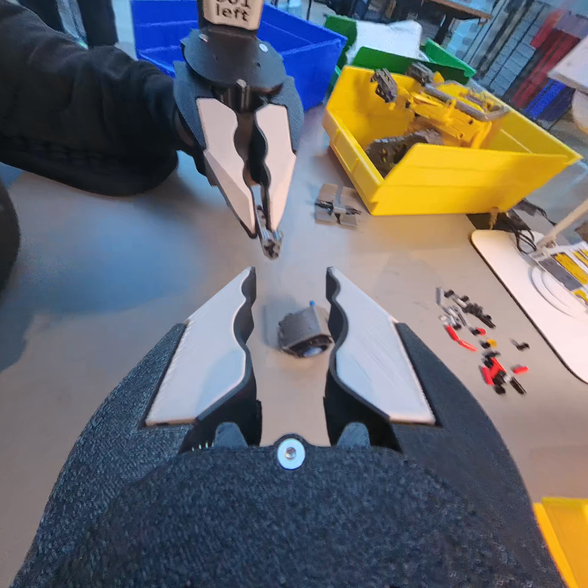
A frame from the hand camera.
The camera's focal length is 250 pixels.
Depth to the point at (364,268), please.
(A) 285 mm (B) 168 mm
(A) 285 mm

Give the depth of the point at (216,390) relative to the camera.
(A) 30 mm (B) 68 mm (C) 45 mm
(B) 68 mm

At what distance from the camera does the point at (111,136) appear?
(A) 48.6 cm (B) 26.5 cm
(B) 26.5 cm

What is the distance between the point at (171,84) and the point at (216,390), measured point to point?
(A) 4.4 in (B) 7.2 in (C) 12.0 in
(C) 12.0 in

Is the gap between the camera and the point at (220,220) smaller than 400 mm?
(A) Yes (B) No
(A) Yes

